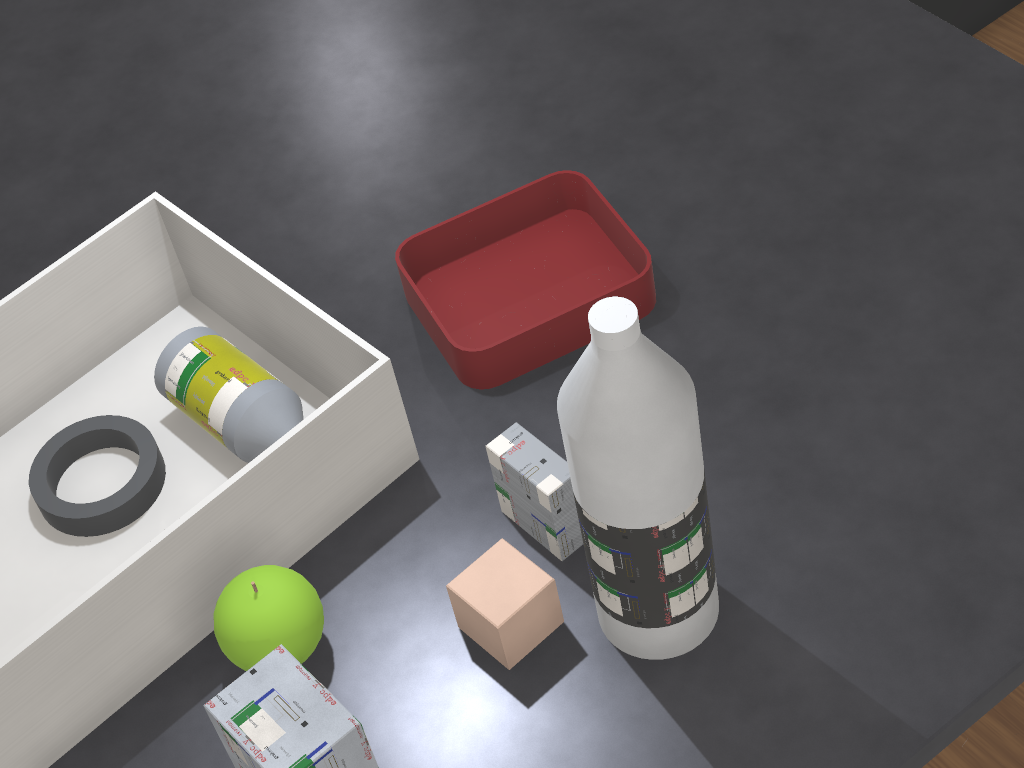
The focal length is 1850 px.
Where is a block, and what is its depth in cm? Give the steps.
Pixel: (505, 603)
Edges: (471, 564), (540, 641)
Span in the image = √((540 - 471)² + (641 - 564)²) = 103 px
True span ≈ 7.5 cm
Distance = focal length · true span / span in the image = 1850 · 7.5 / 103 = 134.7 cm
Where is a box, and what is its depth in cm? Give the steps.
Pixel: (535, 490)
Edges: (518, 424), (550, 551)
Span in the image = √((550 - 518)² + (551 - 424)²) = 131 px
True span ≈ 9.8 cm
Distance = focal length · true span / span in the image = 1850 · 9.8 / 131 = 138.4 cm
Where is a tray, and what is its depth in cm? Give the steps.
Pixel: (522, 277)
Edges: (423, 325), (629, 228)
Span in the image = √((629 - 423)² + (325 - 228)²) = 228 px
True span ≈ 19.1 cm
Distance = focal length · true span / span in the image = 1850 · 19.1 / 228 = 155.0 cm
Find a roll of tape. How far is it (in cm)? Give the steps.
Pixel: (109, 507)
Edges: (38, 505), (157, 446)
Span in the image = √((157 - 38)² + (505 - 446)²) = 133 px
True span ≈ 10.3 cm
Distance = focal length · true span / span in the image = 1850 · 10.3 / 133 = 143.3 cm
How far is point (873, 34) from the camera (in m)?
1.72
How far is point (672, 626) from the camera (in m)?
1.28
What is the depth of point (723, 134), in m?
1.66
